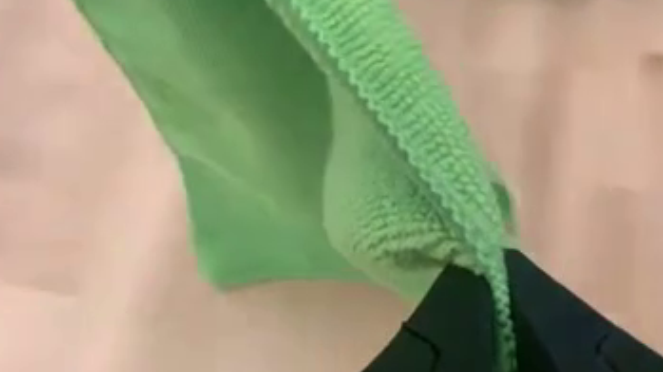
What's the camera's distance to pixel (570, 297)?
=> About 8 cm
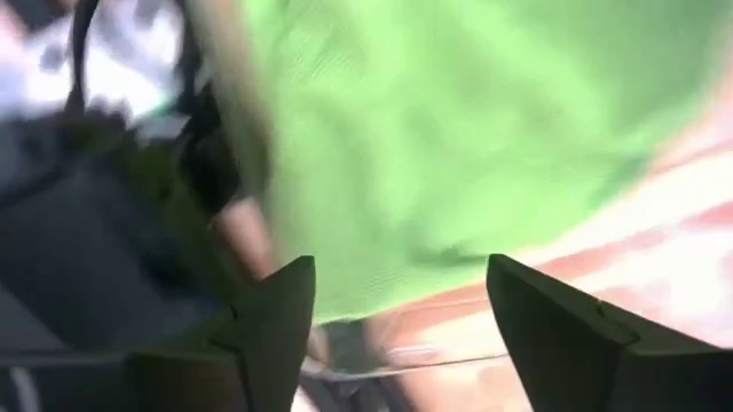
What's the camera's distance to pixel (676, 255)?
=> About 28 cm
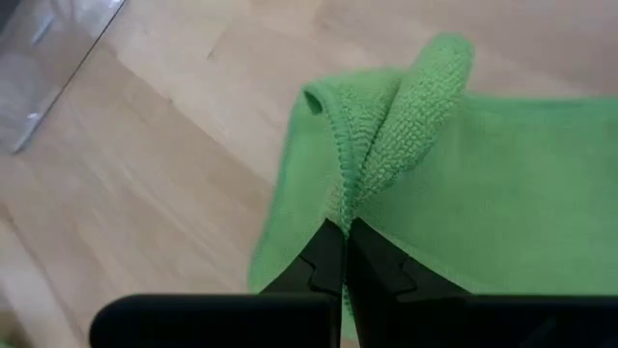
What's the camera's distance to pixel (29, 171)?
=> About 31 cm
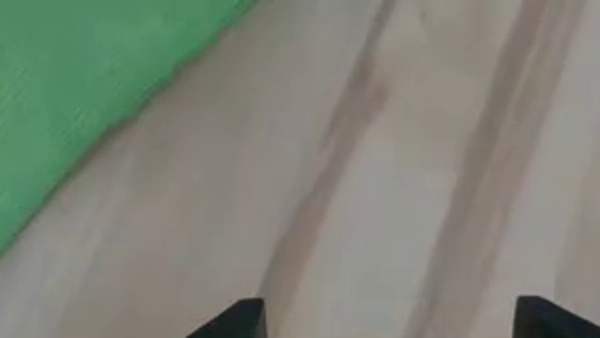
What's the camera's distance to pixel (447, 49)?
=> About 22 cm
